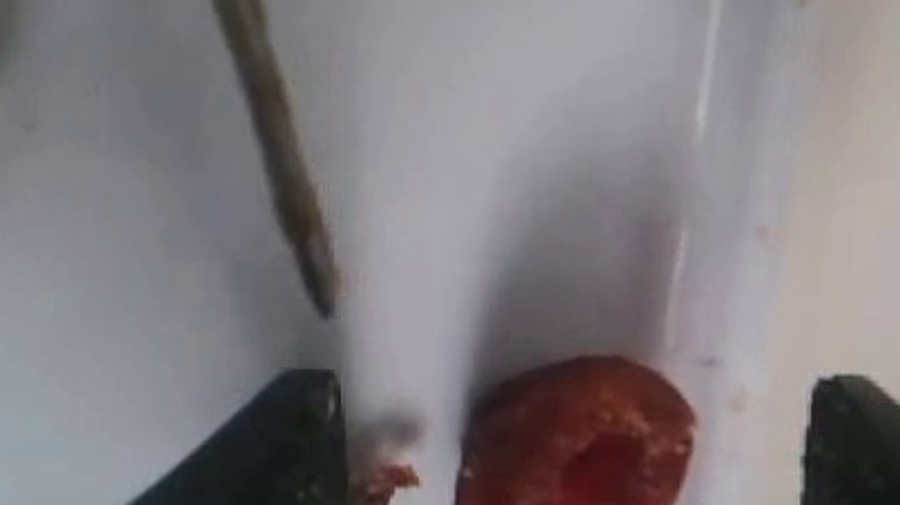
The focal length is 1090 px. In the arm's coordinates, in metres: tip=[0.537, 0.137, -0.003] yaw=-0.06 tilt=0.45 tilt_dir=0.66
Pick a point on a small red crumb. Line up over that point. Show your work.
Small red crumb: at (382, 488)
Spot straight below the gripper: (573, 443)
Offset right in the picture ≈ -0.020 m
Offset up in the picture ≈ -0.008 m
Picture right, in the arm's axes = (cos(yaw), sin(yaw)) = (cos(-0.06), sin(-0.06)) = (0.998, -0.060)
Picture up, in the arm's axes = (-sin(yaw), cos(yaw)) = (0.060, 0.998)
Move = offset right × picture right + offset up × picture up = -0.020 × (0.998, -0.060) + (-0.008) × (0.060, 0.998) = (-0.020, -0.007) m
Target = tip + move = (0.537, 0.137) + (-0.020, -0.007) = (0.517, 0.130) m
Distance to move = √((-0.020)² + (-0.007)²) = 0.021 m
Lined up already (within 0.02 m)? 0.021 ≥ 0.02, so no
